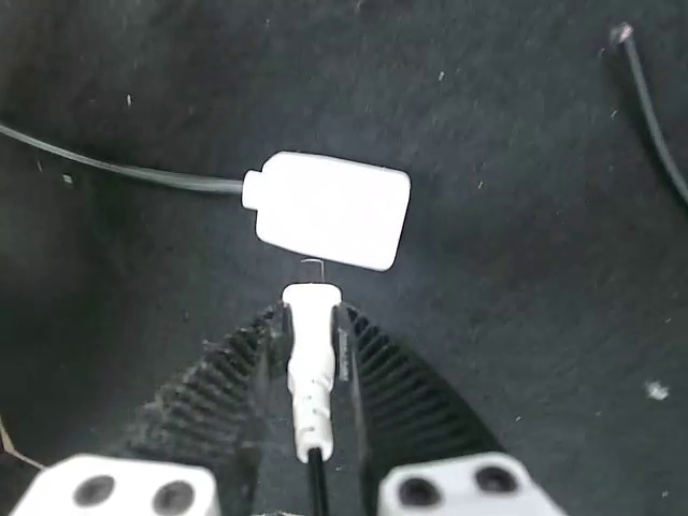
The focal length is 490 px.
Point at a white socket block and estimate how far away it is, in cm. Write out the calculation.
Position in the image: (328, 210)
Edges: (243, 190), (403, 223)
Apparent span = sqrt((403 - 243)^2 + (223 - 190)^2) = 163 px
Physical span ≈ 5.5 cm
Distance from the camera = focal length * physical span / apparent span = 490 * 5.5 / 163 = 16.5 cm
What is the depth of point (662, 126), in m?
0.165
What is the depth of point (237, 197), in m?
0.180
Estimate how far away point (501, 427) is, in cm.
21.6
